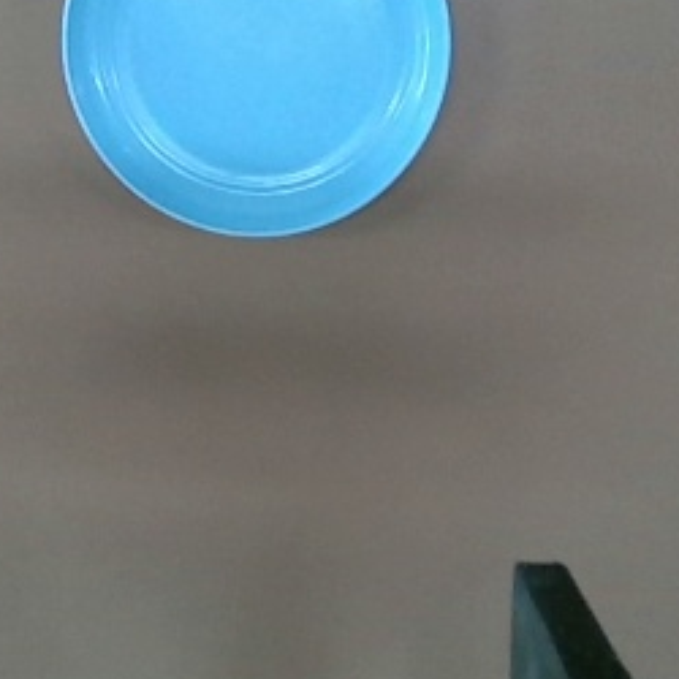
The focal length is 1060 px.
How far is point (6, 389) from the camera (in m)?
0.610
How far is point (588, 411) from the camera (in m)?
0.597
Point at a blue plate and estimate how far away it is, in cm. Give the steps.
Pixel: (253, 6)
Opposite edges: (63, 42), (449, 42)
Apparent size = 449 - 63 = 386 px
Actual size ≈ 19.6 cm
Depth = focal length * actual size / apparent size = 1060 * 19.6 / 386 = 53.8 cm
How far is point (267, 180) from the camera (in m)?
0.563
